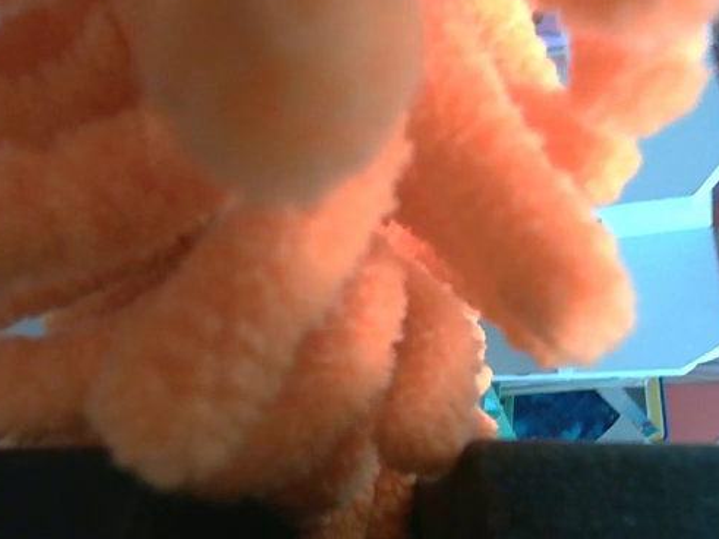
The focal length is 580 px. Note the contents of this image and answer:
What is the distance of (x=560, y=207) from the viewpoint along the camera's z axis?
7.2 cm

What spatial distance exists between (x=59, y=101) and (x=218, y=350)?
3.7cm

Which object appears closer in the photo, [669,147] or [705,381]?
[669,147]

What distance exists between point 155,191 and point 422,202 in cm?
3.3

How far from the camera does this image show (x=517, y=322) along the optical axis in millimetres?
72

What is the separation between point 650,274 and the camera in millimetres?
490

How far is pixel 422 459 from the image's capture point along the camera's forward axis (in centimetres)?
6.9

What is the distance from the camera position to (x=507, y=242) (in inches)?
2.81

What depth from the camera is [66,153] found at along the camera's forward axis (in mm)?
67

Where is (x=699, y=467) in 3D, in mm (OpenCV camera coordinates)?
(20, 12, 34)

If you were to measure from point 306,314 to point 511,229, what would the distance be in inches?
1.07

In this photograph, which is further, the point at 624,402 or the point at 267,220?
the point at 624,402

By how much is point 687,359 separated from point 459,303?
0.43m

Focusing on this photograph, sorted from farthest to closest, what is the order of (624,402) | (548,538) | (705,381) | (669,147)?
(705,381)
(624,402)
(669,147)
(548,538)

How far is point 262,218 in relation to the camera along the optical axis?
0.207ft

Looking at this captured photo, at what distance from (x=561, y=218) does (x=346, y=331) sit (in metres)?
0.03

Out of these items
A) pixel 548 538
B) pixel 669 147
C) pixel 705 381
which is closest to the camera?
pixel 548 538

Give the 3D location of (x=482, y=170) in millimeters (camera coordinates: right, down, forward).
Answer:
(15, -12, 73)

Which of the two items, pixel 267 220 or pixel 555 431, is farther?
pixel 555 431

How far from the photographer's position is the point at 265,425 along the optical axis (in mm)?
62

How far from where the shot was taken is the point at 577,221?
72 mm

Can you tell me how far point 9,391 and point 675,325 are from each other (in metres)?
0.48

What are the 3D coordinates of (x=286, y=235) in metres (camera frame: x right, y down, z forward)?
(-0.008, -0.004, 0.063)
